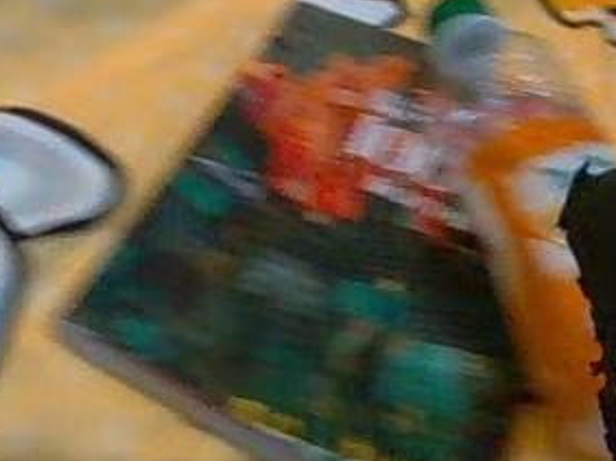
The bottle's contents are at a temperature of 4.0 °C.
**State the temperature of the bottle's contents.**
The bottle's contents are at 4.0 °C.

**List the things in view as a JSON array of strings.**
["dark book-like item with a red and teal cover", "clear bottle with a green cap and an orange and white label", "yellow-orange surface", "white shapes with black outlines", "black object at the right edge"]

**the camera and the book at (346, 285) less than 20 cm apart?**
No.

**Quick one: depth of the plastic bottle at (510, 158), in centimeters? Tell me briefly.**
29.7 cm.

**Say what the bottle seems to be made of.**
Clear plastic

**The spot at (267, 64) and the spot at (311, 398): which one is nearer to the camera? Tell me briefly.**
The spot at (311, 398) is in front.

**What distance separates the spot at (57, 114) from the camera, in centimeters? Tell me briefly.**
The camera is 31.6 cm from the spot at (57, 114).

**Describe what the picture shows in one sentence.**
A blurry close view shows a dark book-like item with a red and teal cover next to a clear bottle with an orange and white label, on a yellow-orange surface with black-outlined white shapes.

